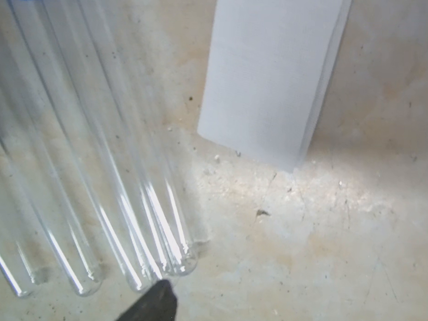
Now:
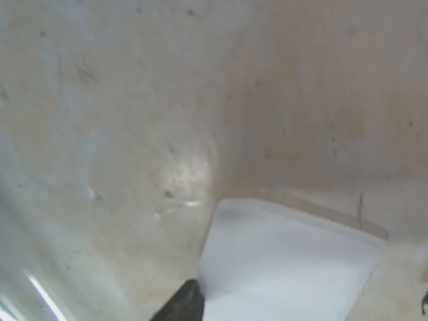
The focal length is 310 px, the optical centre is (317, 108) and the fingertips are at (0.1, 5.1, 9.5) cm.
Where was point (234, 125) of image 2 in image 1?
out of view
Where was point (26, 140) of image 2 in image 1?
out of view
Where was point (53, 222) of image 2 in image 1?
out of view
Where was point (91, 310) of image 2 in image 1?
[146, 68]
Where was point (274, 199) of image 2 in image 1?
out of view
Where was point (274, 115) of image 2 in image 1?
out of view
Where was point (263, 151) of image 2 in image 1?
out of view
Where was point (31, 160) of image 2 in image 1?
out of view
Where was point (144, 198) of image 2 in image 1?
out of view
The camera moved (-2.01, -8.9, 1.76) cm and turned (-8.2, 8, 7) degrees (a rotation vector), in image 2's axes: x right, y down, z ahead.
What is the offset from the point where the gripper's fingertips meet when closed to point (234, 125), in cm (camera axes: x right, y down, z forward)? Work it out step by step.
In image 1: out of view, so can't triangulate
Estimated depth ≈ 8.0 cm
Right of the camera = (x − centre x) × depth ÷ focal length = (234 − 317) × 8.0 ÷ 310 = -2.1 cm
Down from the camera = (y − centre y) × depth ÷ focal length = (125 − 108) × 8.0 ÷ 310 = 0.4 cm
From the fingertips = (right, down, depth) − fingertips = (-2.1, 0.4, 8.0) − (0.1, 5.1, 9.5) = (-2.2, -4.7, -1.5) cm
Would the fingertips close on that exact spot? no
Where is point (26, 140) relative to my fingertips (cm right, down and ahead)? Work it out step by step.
In image 1: out of view, so can't triangulate
Estimated depth ≈ 8.1 cm
Right of the camera = (x − centre x) × depth ÷ focal length = (26 − 317) × 8.1 ÷ 310 = -7.6 cm
Down from the camera = (y − centre y) × depth ÷ focal length = (140 − 108) × 8.1 ÷ 310 = 0.8 cm
From the fingertips = (right, down, depth) − fingertips = (-7.6, 0.8, 8.1) − (0.1, 5.1, 9.5) = (-7.7, -4.3, -1.4) cm
Would the fingertips close on that exact spot? no
